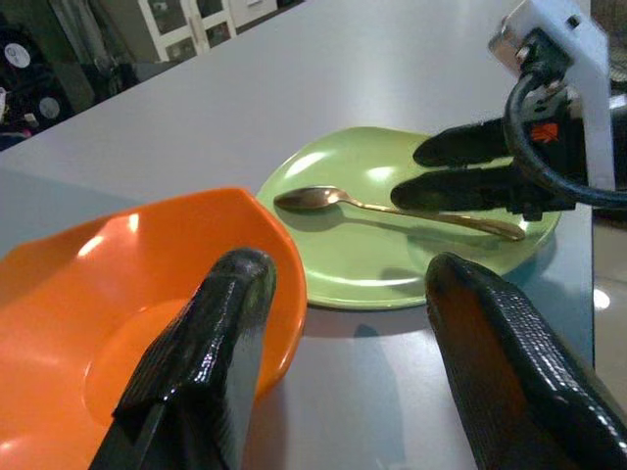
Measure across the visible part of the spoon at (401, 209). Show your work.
True span ~ 17.4 cm
Opposite edges: (280, 193), (518, 226)
Span in the image = sqrt((518 - 280)**2 + (226 - 193)**2) = 240 px
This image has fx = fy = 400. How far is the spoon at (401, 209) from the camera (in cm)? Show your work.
Distance from the camera = focal length * true span / span in the image = 400 * 17.4 / 240 = 29.0 cm
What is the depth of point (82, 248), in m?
0.255
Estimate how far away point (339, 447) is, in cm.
18.2
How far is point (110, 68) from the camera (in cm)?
95.1
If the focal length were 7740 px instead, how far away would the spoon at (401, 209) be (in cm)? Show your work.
Distance from the camera = focal length * true span / span in the image = 7740 * 17.4 / 240 = 561.1 cm
